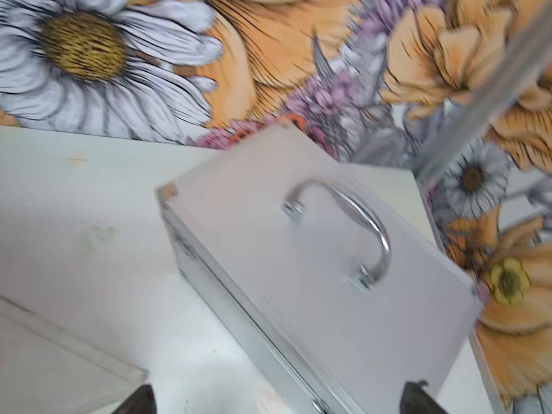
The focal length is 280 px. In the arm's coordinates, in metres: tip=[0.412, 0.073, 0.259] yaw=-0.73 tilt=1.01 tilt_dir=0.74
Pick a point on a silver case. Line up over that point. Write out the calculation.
Silver case: pixel (295, 279)
Where the gripper would land: (243, 407)
Gap right in the image ≈ 0.028 m
Gap up in the image ≈ 0.080 m
Image right, in the arm's axes = (cos(yaw), sin(yaw)) = (cos(-0.73), sin(-0.73)) = (0.745, -0.667)
Image up, in the arm's axes = (-sin(yaw), cos(yaw)) = (0.667, 0.745)
Move = gap right × image right + gap up × image up = 0.028 × (0.745, -0.667) + 0.080 × (0.667, 0.745) = (0.074, 0.041) m
New position = tip + move = (0.412, 0.073) + (0.074, 0.041) = (0.486, 0.114) m
Distance to move = √(0.074² + 0.041²) = 0.085 m
Lined up to begin with (within 0.02 m)? 0.085 ≥ 0.02, so no
